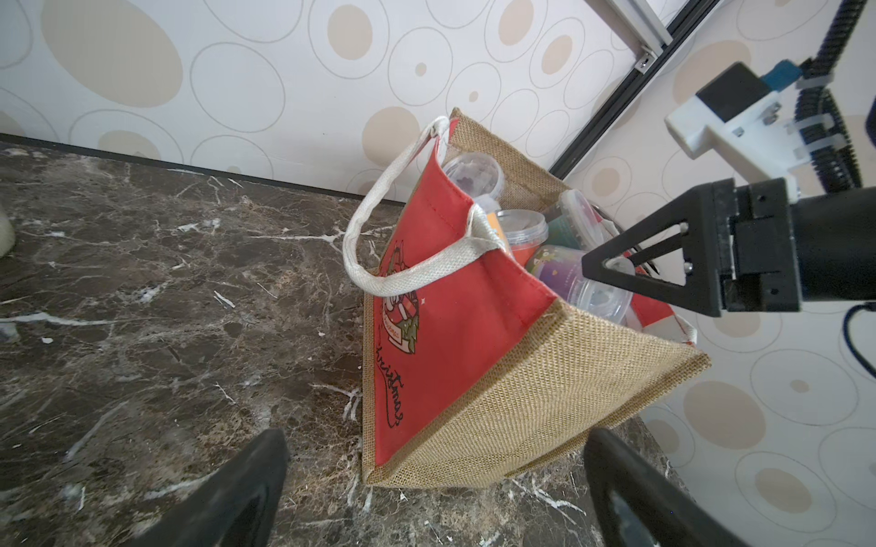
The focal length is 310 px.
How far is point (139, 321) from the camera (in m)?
0.274
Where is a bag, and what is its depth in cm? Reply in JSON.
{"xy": [497, 371], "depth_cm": 18.5}
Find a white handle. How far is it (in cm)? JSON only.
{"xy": [463, 251], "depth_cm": 19.0}
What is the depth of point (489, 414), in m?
0.212
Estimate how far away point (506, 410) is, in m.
0.210
